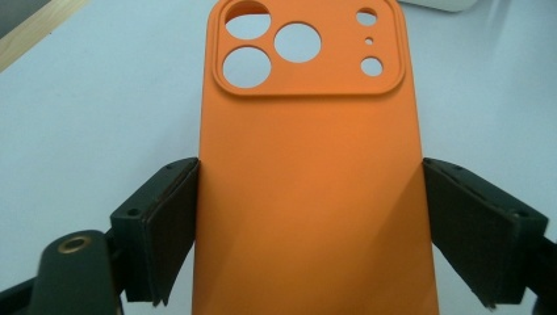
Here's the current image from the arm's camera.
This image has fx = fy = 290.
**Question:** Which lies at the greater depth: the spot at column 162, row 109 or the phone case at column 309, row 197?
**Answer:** The spot at column 162, row 109.

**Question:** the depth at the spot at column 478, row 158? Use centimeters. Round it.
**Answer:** About 19 cm.

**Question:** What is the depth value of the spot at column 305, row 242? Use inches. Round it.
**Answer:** About 3 in.

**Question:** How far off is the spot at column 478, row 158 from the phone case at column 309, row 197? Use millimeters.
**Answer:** About 165 mm.

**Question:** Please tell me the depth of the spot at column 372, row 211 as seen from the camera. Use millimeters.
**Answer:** About 81 mm.

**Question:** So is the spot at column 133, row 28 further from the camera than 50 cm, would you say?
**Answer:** No.

